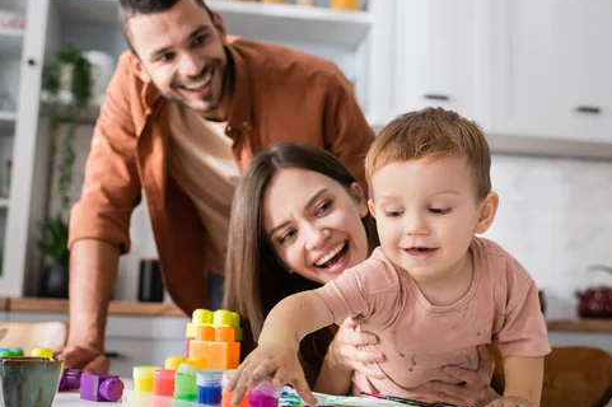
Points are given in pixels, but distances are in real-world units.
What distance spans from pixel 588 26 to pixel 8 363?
3.17 m

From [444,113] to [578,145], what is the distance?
2.55 metres

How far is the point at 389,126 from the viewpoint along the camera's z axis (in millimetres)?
1034

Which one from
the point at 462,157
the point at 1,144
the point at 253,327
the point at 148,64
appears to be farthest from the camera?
the point at 1,144

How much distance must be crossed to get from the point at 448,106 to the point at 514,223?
718mm

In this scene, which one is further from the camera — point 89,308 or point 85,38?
point 85,38

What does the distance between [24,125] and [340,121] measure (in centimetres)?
161

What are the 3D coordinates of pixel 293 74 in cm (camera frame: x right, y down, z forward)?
(-3, -33, 190)

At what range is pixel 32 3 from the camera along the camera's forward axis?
3.00 metres

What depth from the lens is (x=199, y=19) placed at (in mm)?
1697

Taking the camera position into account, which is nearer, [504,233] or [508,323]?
[508,323]

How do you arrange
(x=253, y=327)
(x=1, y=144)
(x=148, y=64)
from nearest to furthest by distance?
(x=253, y=327) → (x=148, y=64) → (x=1, y=144)

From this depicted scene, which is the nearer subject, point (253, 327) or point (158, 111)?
point (253, 327)

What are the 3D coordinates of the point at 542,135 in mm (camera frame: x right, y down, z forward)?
(1013, -291, 3216)

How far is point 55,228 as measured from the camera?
2996 mm

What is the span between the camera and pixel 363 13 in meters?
3.19

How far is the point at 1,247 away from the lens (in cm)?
291

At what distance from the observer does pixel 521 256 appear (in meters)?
3.50

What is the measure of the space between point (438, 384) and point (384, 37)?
2.31 m

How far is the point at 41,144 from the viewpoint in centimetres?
309

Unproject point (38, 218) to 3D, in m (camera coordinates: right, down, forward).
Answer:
(-1.12, 0.06, 3.13)

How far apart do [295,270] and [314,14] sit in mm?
1990

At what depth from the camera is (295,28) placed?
10.8 ft
